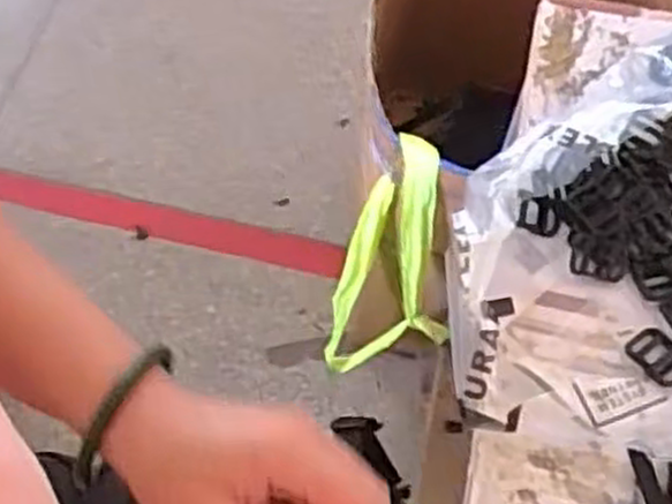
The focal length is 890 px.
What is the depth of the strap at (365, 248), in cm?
108.5
